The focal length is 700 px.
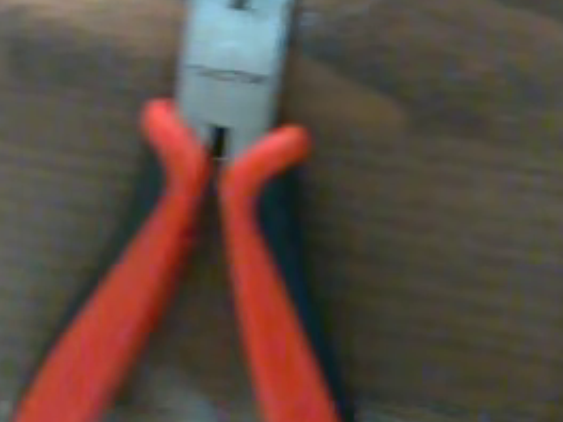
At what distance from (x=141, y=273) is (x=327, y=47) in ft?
0.133

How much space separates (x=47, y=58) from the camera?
102 millimetres

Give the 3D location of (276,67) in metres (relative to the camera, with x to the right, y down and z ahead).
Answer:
(-0.001, -0.019, 0.092)

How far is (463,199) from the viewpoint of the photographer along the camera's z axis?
0.324 feet

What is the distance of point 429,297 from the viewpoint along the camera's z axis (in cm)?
10.0

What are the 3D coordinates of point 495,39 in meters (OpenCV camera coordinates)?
(0.028, -0.023, 0.096)

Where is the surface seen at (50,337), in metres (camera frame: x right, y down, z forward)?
(-0.037, 0.020, 0.106)

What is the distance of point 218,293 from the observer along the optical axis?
0.102m

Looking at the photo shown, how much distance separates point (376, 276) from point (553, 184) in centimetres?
2.7

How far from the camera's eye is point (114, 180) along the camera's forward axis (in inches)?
4.05

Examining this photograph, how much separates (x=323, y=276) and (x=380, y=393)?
0.063 feet

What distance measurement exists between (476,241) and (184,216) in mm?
41

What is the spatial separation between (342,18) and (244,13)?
0.015 metres

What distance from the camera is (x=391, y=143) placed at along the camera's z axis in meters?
0.099

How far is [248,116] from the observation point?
92 millimetres

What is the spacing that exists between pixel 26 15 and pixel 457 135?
65 mm

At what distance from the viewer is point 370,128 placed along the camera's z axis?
0.099 meters

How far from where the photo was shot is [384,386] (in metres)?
0.102
